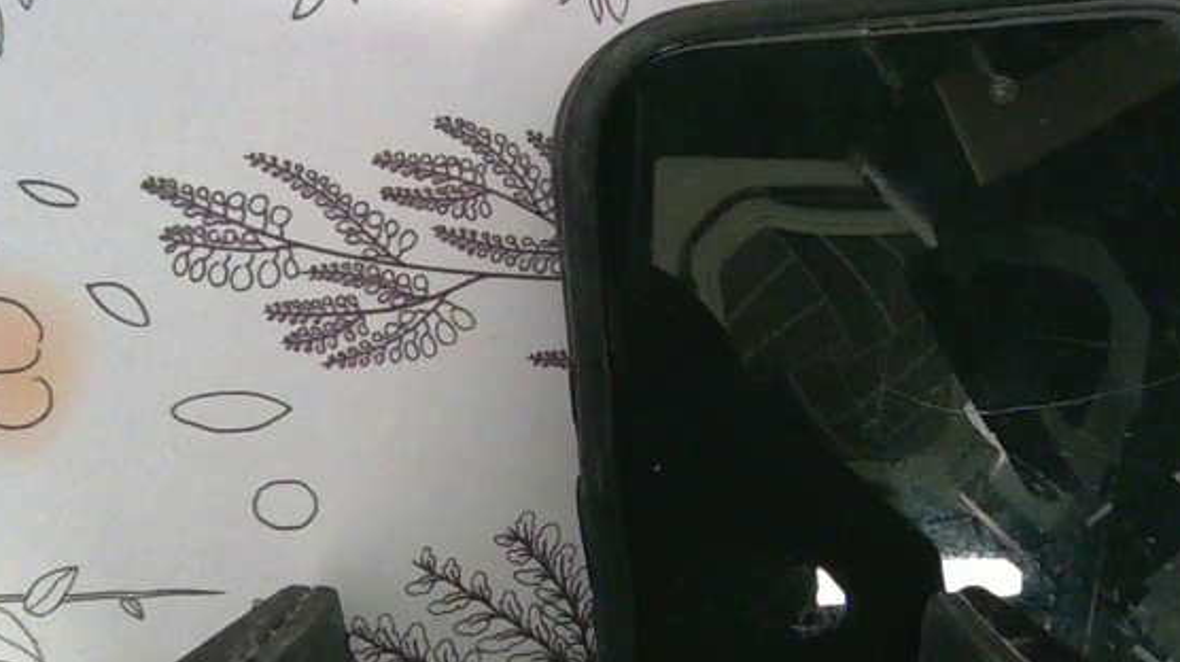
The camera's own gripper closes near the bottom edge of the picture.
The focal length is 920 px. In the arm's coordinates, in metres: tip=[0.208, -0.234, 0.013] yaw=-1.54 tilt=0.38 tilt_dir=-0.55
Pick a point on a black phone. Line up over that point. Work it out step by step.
Black phone: pixel (911, 200)
Where the gripper would land: (636, 635)
Gap right in the picture ≈ 0.027 m
Gap up in the picture ≈ 0.044 m
Picture right, in the arm's axes = (cos(yaw), sin(yaw)) = (cos(-1.54), sin(-1.54)) = (0.031, -1.000)
Picture up, in the arm's axes = (-sin(yaw), cos(yaw)) = (1.000, 0.031)
Move = gap right · picture right + gap up · picture up = 0.027 · (0.031, -1.000) + 0.044 · (1.000, 0.031) = (0.045, -0.026) m
Target = tip + move = (0.208, -0.234) + (0.045, -0.026) = (0.253, -0.260) m
Distance to move = √(0.045² + (-0.026)²) = 0.052 m
Lined up to begin with (within 0.02 m)? 0.052 ≥ 0.02, so no
